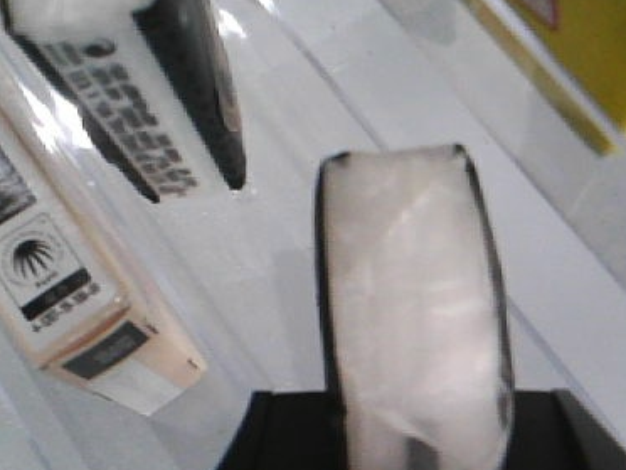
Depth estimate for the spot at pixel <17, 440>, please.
10.2 in

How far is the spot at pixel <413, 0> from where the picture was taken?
5.5 in

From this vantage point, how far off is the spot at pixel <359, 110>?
11.3 in

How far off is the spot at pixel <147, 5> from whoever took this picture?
5.1 in

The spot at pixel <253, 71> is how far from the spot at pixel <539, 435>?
8.5 in

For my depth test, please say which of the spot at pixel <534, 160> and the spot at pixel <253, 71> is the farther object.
the spot at pixel <253, 71>

